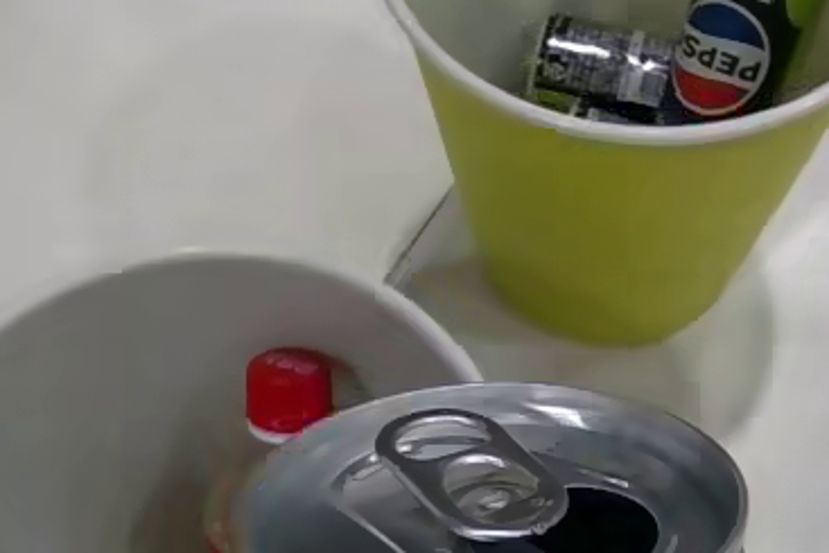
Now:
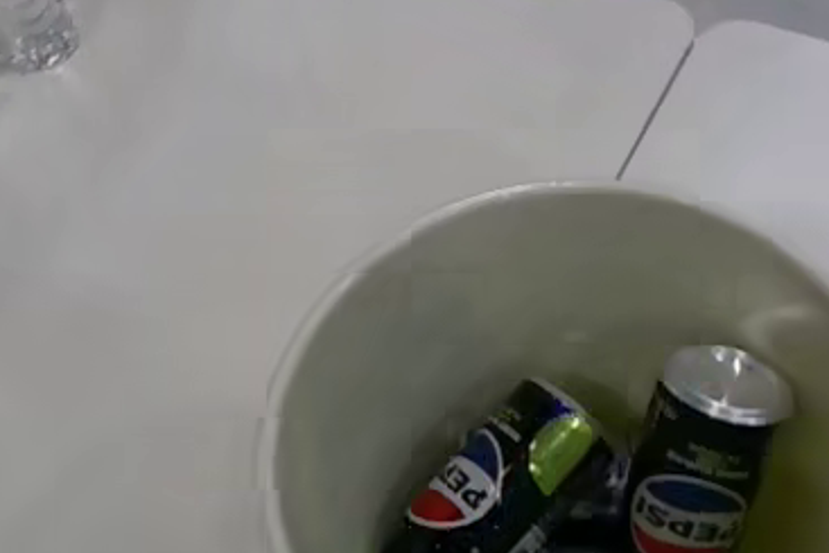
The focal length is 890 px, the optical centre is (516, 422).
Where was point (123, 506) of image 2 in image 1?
[205, 105]
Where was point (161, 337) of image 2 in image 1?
out of view
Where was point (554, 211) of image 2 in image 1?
out of view
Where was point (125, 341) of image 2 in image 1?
out of view
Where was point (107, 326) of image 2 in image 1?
out of view
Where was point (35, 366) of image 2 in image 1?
out of view
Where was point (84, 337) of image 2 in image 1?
out of view
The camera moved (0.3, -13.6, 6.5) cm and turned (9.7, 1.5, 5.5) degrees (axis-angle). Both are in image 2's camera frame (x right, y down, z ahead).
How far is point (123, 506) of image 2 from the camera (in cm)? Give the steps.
Same point in image 1: (205, 105)
Lens distortion: small
Without the rotation = (205, 105) rotated by (-9.7, -1.5, -5.5) degrees = (171, 295)
Disparity in y = 295 - 506 = -211 px
Pixels from centre = 295 - 422 = -127 px
Depth = (focal length · move down - pixels from centre · move ahead) / disparity = (890 · (-13.6) - (-127) · 6.5) / (-211) = (-12104 - (-825.5)) / (-211) = -11278.5 / (-211) = 53.5 cm
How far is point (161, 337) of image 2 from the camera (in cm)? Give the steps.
Same point in image 1: out of view, so can't triangulate
Depth by eye ≈ 58.8 cm
